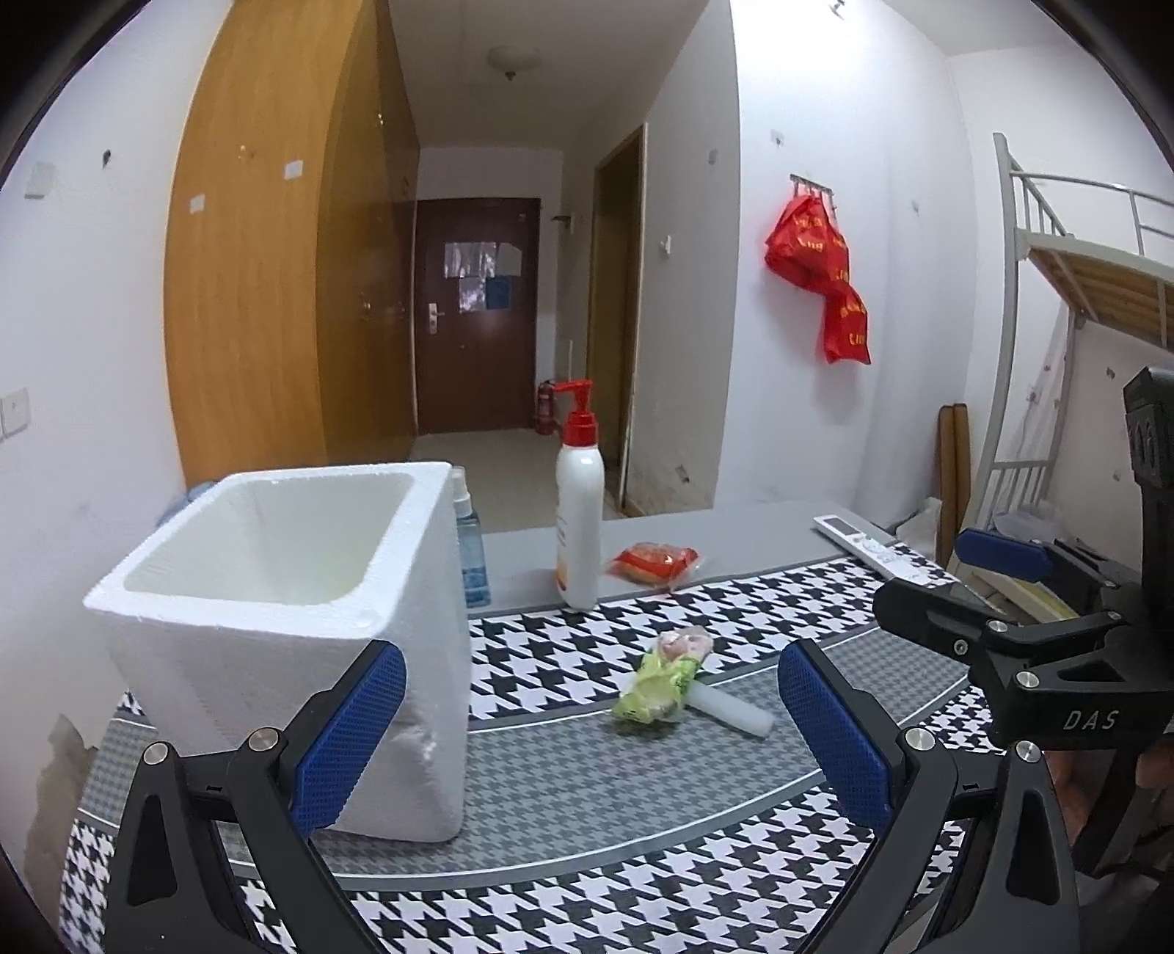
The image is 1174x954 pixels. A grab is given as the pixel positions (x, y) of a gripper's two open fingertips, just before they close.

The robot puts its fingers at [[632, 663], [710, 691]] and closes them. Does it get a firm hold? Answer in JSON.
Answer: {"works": true}

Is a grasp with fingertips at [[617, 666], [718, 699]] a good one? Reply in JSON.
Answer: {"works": true}

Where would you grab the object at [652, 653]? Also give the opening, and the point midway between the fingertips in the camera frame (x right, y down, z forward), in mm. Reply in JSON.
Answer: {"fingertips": [[625, 671], [704, 700]], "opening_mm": 62, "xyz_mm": [52, 124, 299]}

